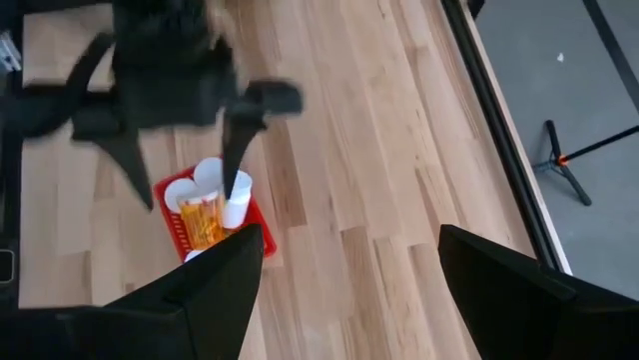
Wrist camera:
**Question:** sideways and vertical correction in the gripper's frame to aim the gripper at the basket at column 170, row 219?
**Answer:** In gripper coordinates, pointing the fingers straight at the basket at column 170, row 219 calls for a shift of 8.5 in to the left and 5.7 in down.

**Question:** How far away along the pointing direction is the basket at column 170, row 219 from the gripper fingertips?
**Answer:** About 11.3 in.

